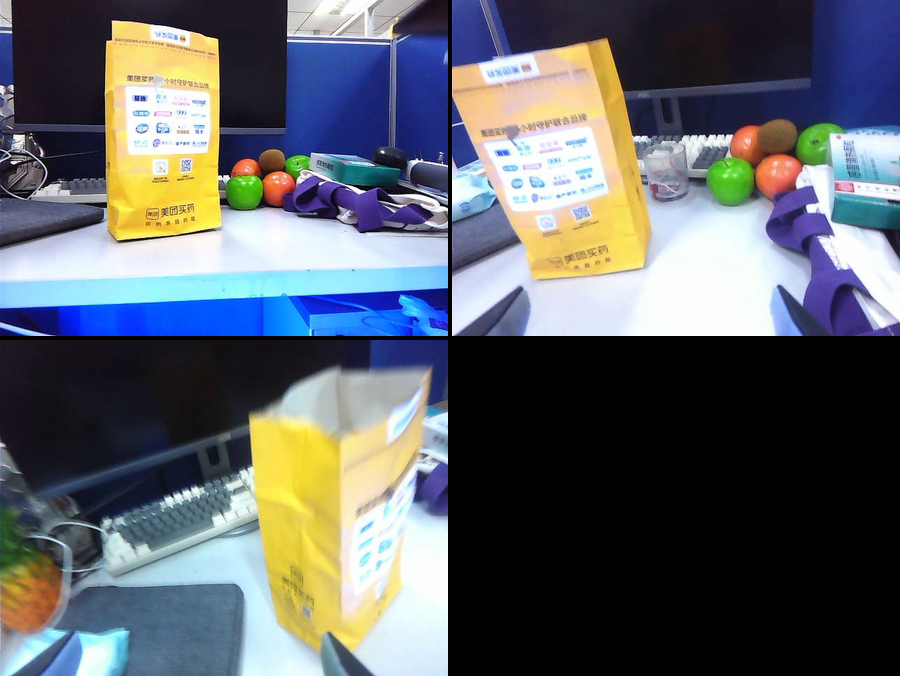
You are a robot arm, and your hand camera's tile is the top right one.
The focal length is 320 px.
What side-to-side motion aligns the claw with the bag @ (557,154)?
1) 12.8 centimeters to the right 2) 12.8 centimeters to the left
2) 12.8 centimeters to the left

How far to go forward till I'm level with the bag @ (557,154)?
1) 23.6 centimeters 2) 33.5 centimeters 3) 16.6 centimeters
1) 23.6 centimeters

